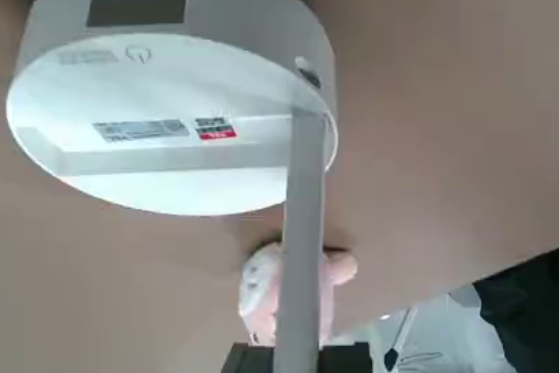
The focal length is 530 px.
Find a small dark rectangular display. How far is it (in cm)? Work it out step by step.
Location: (131, 7)
Edges: (88, 10), (184, 7)
Size in the image = √((184 - 88)² + (10 - 7)²) = 96 px
True size ≈ 2.7 cm
Distance = focal length × true size / size in the image = 530 × 2.7 / 96 = 14.9 cm
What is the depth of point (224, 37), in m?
0.151
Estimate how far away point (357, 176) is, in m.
0.345
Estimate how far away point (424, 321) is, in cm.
320.0
